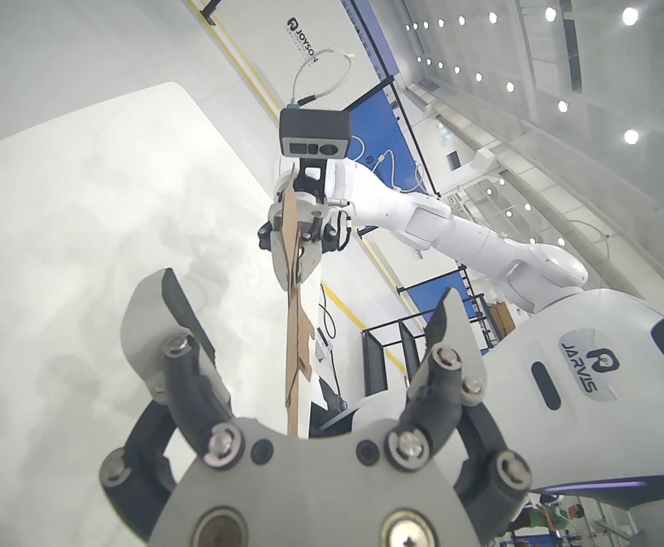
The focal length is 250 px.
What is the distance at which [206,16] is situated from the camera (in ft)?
6.73

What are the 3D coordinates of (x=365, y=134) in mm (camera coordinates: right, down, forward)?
(530, -1552, 2654)

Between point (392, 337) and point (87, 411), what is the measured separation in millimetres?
2843

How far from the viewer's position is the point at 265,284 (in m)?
0.53

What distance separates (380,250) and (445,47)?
4865 millimetres

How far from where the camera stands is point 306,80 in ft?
7.76

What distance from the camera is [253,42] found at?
2.23 meters

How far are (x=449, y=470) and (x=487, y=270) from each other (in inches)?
16.14

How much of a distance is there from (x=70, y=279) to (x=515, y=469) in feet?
1.19

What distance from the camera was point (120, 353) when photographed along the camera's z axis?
26.0cm

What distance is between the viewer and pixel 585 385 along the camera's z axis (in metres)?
0.28

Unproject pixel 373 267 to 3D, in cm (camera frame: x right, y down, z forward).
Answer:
(79.0, -14.5, 350.5)

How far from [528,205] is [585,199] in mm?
914

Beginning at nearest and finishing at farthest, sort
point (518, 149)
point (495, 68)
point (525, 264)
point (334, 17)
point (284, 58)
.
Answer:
1. point (525, 264)
2. point (334, 17)
3. point (284, 58)
4. point (495, 68)
5. point (518, 149)

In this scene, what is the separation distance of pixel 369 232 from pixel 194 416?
3.72 m

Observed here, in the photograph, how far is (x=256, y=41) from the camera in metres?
2.22

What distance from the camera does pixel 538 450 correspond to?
1.035ft

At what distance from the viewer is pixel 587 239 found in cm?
334.5

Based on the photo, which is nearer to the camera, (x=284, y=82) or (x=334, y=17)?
(x=334, y=17)

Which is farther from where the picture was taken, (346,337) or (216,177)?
(346,337)

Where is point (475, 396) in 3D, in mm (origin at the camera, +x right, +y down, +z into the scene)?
(49, 37, 75)

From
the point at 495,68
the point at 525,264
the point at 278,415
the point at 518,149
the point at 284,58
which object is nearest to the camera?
the point at 278,415

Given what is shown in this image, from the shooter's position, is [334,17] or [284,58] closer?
[334,17]
